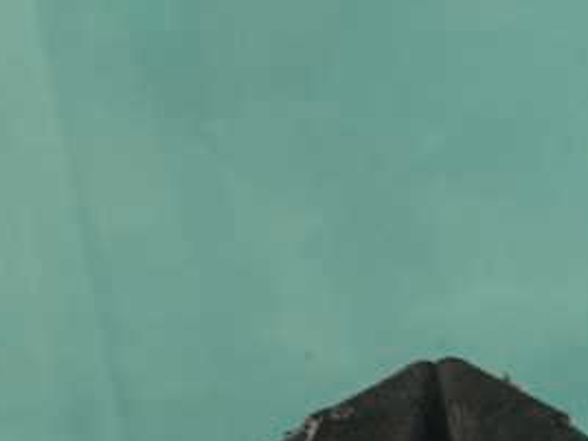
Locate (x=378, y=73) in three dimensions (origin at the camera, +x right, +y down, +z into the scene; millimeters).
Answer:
(24, -42, 410)

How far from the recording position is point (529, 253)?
41.3 cm

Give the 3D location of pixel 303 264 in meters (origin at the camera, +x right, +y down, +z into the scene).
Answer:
(0.003, 0.013, 0.422)

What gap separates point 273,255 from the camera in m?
0.423

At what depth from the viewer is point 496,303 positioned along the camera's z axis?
0.417m

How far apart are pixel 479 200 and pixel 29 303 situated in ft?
0.451

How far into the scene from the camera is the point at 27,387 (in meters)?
0.439

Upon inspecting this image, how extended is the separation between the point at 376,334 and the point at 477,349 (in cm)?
3.0

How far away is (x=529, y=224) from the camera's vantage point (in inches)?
16.22

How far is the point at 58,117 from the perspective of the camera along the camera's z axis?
1.391 feet

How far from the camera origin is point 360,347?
16.71 inches

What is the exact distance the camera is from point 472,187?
412mm

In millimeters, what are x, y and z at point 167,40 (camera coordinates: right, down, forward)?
(-35, -51, 416)

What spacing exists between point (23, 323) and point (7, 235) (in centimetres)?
2.7

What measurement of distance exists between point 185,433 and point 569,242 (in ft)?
0.425

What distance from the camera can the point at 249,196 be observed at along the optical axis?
42.1 cm

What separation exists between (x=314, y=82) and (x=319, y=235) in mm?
44
